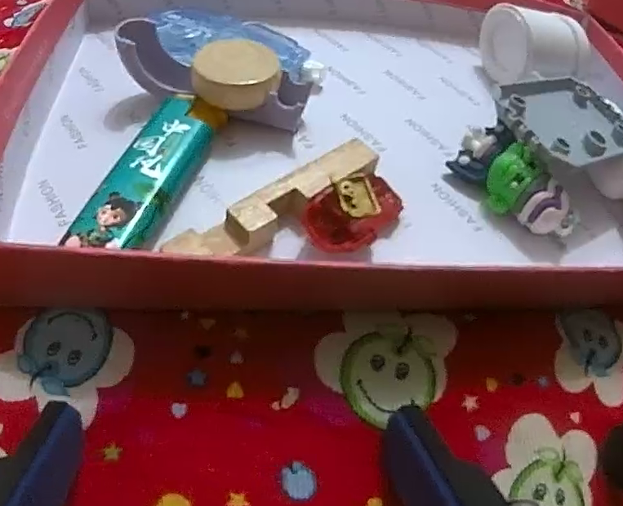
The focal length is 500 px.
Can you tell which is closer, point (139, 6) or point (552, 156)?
point (552, 156)

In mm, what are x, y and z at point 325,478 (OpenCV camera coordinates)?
(5, 53, 110)

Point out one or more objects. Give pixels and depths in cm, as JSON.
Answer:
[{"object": "wooden disc", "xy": [236, 74], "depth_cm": 15.8}, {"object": "teal wrapped bar", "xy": [146, 180], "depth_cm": 14.1}, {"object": "red toy", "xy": [354, 213], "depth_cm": 13.9}, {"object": "shallow red box", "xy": [334, 286], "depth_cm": 11.9}, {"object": "grey studded plate", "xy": [571, 123], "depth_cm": 17.1}, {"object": "white jar", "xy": [534, 37], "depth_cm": 19.0}]

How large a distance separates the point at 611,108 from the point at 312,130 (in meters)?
0.132

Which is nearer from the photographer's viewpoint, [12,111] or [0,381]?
[0,381]

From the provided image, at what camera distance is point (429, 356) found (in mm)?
133

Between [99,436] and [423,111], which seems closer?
[99,436]

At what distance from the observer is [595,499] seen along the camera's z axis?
11.3cm

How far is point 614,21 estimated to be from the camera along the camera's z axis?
36.8cm

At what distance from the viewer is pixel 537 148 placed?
6.08 inches

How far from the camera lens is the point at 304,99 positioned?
17.7 cm

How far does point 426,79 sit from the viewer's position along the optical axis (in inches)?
8.43

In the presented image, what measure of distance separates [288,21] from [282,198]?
0.131 metres

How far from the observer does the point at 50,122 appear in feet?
0.551

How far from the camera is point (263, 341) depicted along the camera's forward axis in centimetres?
12.9

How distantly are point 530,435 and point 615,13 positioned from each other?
0.426 m

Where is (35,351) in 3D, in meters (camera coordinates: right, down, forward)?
(-0.073, 0.026, 0.117)

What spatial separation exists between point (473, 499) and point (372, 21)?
22.8 cm
